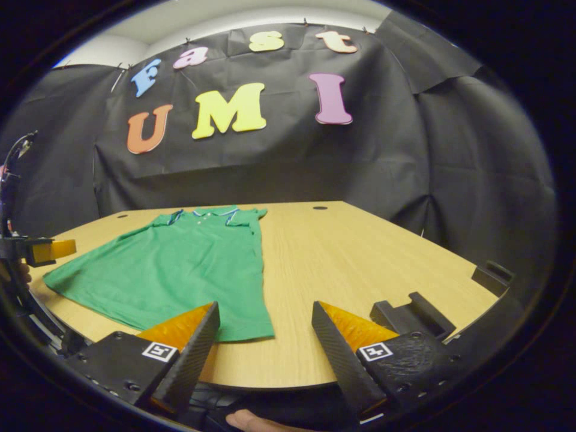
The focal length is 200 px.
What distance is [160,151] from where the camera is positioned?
2.447 ft

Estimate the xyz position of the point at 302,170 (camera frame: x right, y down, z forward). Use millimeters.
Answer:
(62, -215, 783)

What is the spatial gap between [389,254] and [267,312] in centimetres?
24.2

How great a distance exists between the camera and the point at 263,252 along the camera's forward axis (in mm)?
332

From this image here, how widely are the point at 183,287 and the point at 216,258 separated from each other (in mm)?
96

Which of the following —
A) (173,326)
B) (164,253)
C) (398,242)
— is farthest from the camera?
(398,242)

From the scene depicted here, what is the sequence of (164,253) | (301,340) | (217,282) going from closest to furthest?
(301,340) → (217,282) → (164,253)

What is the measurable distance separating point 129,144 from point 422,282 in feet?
4.287

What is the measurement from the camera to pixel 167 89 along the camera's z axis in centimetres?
69.3

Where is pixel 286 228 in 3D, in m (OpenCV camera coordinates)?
(-0.003, 0.036, 0.465)

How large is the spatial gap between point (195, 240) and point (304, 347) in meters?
0.349

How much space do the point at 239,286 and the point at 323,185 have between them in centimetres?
67.4

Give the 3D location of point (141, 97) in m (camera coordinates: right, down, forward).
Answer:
(-0.855, -0.849, 0.678)

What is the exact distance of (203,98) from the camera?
71.9 centimetres

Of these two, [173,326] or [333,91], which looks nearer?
[173,326]

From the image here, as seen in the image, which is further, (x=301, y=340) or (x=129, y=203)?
(x=129, y=203)

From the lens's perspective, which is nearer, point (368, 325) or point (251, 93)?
point (368, 325)

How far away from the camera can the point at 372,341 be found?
0.079 m

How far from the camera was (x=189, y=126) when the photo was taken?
2.430ft

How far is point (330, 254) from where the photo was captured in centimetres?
31.9

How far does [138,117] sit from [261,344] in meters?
1.263

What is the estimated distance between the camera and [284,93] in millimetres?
700

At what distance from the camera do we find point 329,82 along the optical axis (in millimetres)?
637
